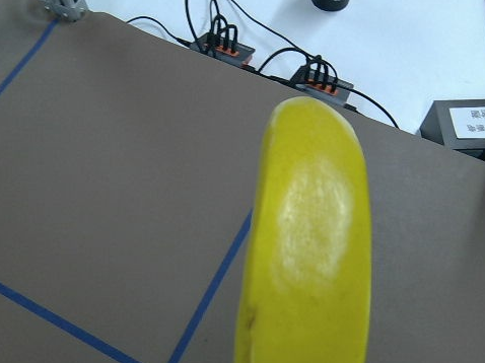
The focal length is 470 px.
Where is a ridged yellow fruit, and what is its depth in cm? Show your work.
Pixel: (301, 336)
Edges: (245, 267), (370, 280)
Size in the image = √((370 - 245)² + (280 - 267)²) = 126 px
Actual size ≈ 3.3 cm
Distance from the camera = focal length × actual size / size in the image = 470 × 3.3 / 126 = 12.3 cm
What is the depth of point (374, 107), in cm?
73.3
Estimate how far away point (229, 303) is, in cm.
51.9
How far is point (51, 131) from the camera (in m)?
0.622
